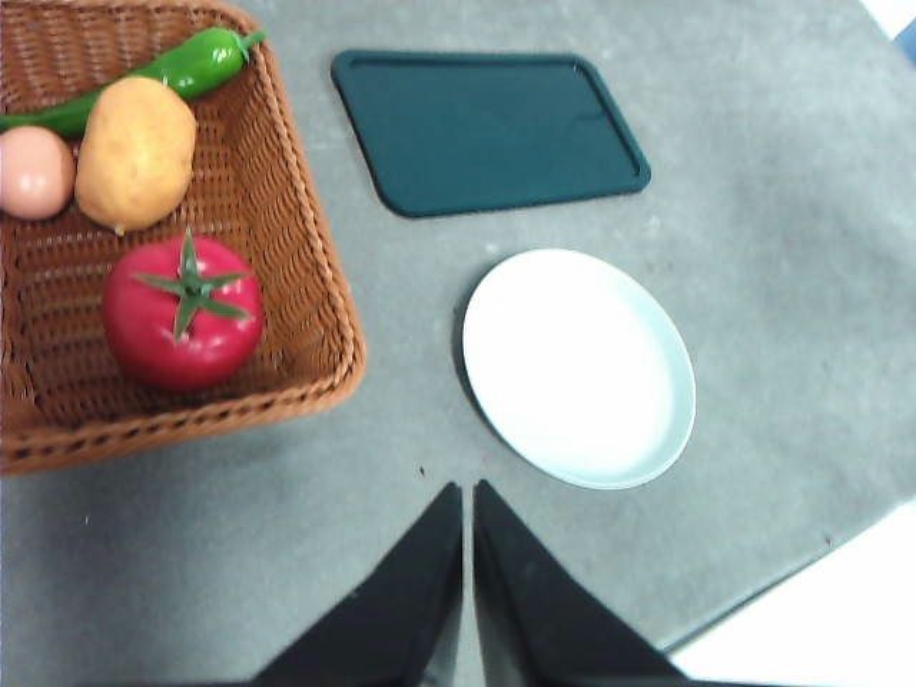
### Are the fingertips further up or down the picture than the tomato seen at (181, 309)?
Down

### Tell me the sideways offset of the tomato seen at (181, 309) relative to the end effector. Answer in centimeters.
Left by 14 cm

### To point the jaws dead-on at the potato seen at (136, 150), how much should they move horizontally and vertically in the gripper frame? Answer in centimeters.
Left by 18 cm, up by 5 cm

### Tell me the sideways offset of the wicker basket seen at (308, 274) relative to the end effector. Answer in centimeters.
Left by 9 cm

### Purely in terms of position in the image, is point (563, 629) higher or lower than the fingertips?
Lower

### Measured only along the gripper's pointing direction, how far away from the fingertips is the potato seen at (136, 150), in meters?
0.26 m

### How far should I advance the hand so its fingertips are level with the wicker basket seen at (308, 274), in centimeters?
27 cm

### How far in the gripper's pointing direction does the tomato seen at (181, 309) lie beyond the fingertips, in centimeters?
19 cm

